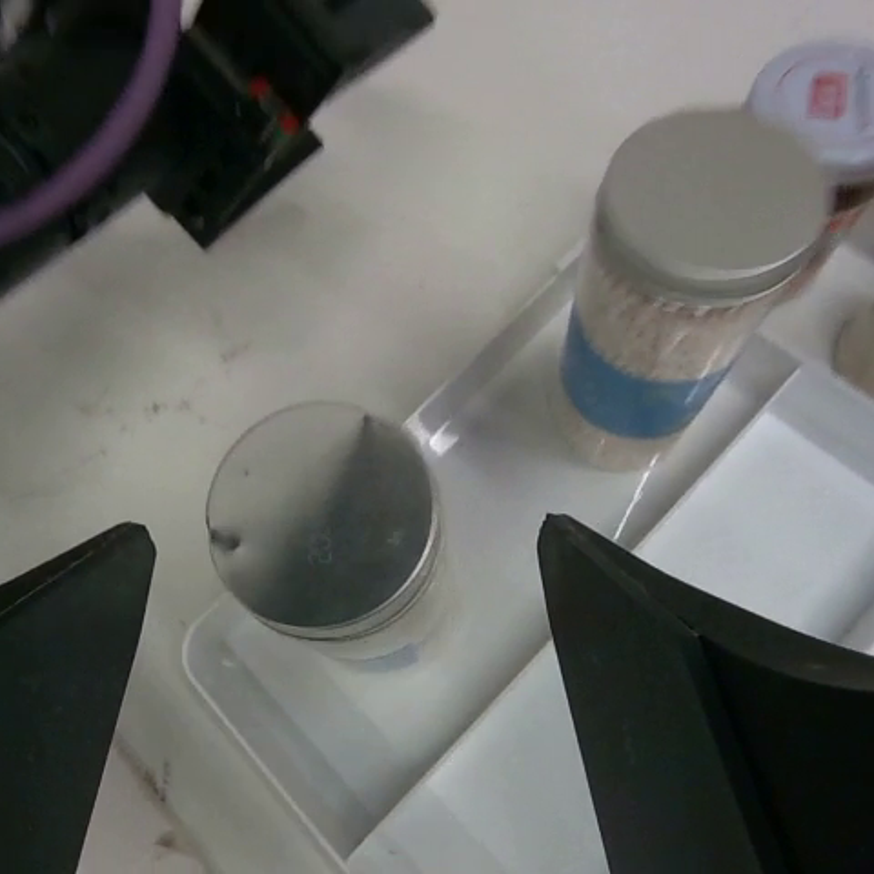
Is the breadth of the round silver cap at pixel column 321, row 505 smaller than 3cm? no
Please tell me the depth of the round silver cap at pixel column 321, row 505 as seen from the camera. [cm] 17.3cm
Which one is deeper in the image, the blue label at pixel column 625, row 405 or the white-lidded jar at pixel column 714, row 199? the blue label
